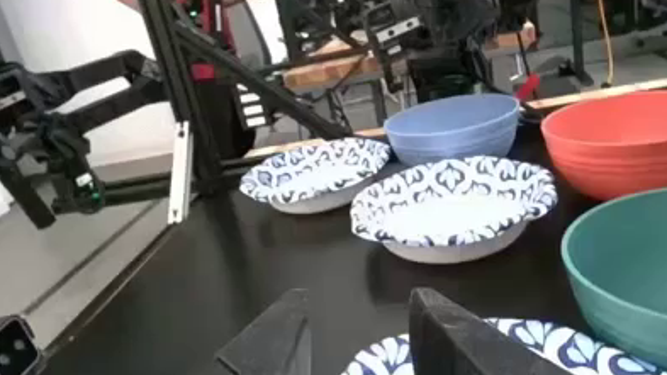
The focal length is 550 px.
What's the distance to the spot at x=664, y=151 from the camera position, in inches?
approximately 18.3 inches
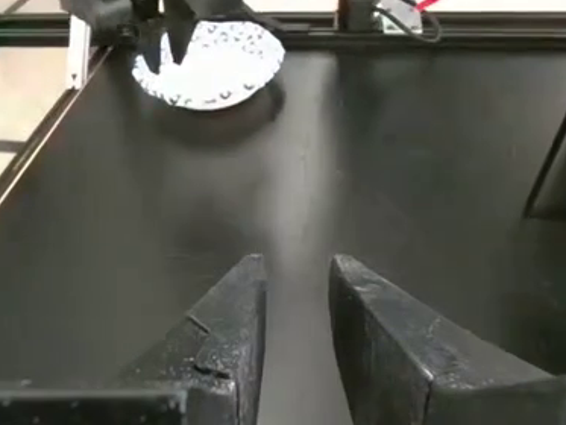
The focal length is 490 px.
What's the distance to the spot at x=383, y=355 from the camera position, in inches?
approximately 2.9 inches
